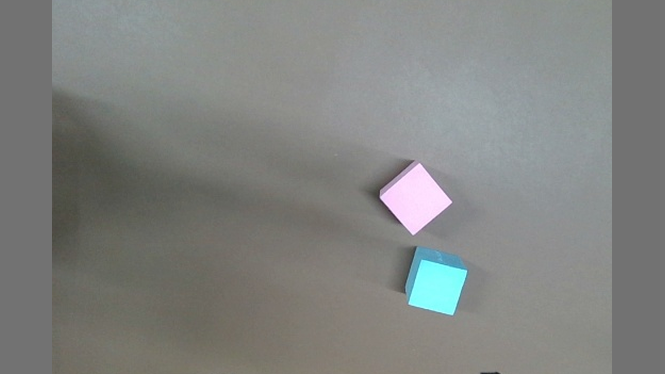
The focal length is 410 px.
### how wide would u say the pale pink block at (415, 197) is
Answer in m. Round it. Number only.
0.06

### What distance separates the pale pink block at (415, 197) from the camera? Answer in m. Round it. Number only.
0.47

